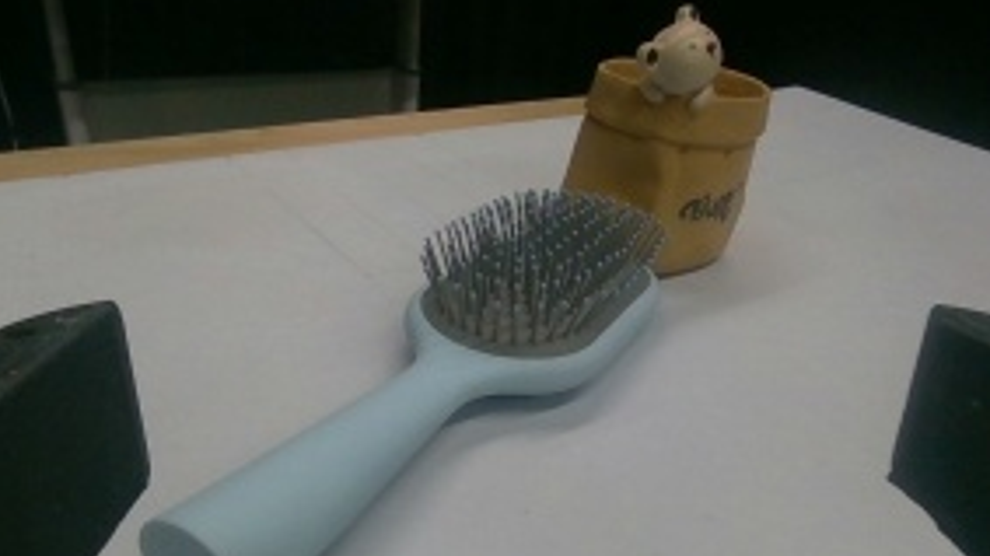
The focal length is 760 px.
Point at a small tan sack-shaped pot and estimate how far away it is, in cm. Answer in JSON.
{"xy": [666, 152], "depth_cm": 30.2}
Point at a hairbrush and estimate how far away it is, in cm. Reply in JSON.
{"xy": [529, 305], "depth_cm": 23.7}
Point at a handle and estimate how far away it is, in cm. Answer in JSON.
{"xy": [232, 543], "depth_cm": 15.1}
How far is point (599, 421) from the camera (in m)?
0.244
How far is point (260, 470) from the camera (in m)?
0.168
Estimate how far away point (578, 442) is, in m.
0.234
